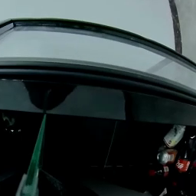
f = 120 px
depth at point (45, 79)	8.5 centimetres.
point (89, 103) range from camera	11.0 centimetres.
larger camera distance point (2, 105) or point (126, 34)	Point (126, 34).
camera range to point (41, 65)	8.3 centimetres.
point (92, 115) depth	11.7 centimetres.
estimated depth of point (85, 112)	11.4 centimetres.
point (92, 115)–point (89, 103) distance	1.5 centimetres.
